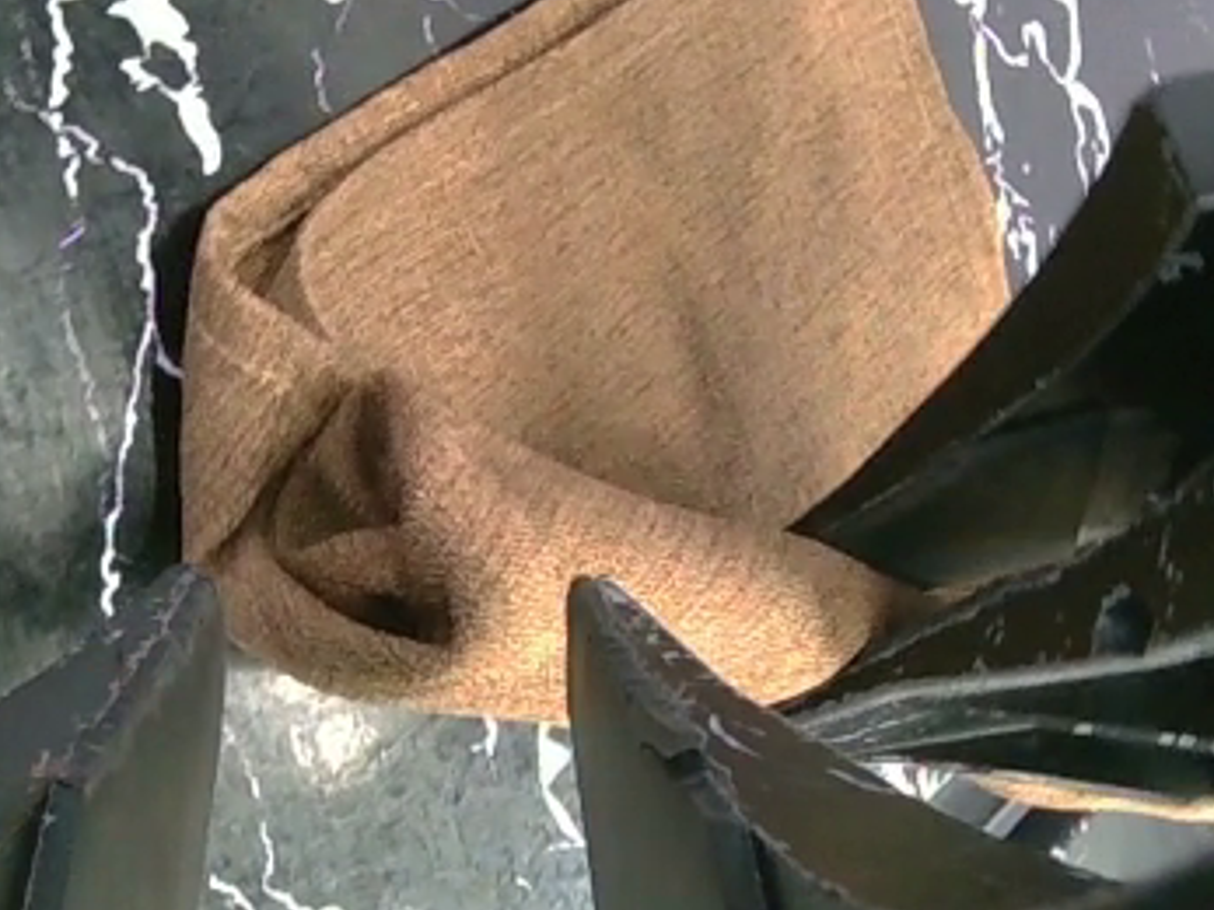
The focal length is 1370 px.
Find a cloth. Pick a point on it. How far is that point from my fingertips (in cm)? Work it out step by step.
Where the fingertips would meet: pixel (403, 610), depth ≈ 14.9 cm
Cloth: pixel (593, 299), depth ≈ 23.1 cm
Forward = object depth − fingertip depth = 23.1 − 14.9 = 8.2 cm
Right of the fingertips ≈ 3.1 cm
Down from the fingertips ≈ -4.2 cm
Total distance = √(forward² + right² + down²) = √(8.2² + 3.1² + (-4.2)²) = 9.7 cm
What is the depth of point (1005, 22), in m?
0.33
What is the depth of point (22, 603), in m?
0.17
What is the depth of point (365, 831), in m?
0.20
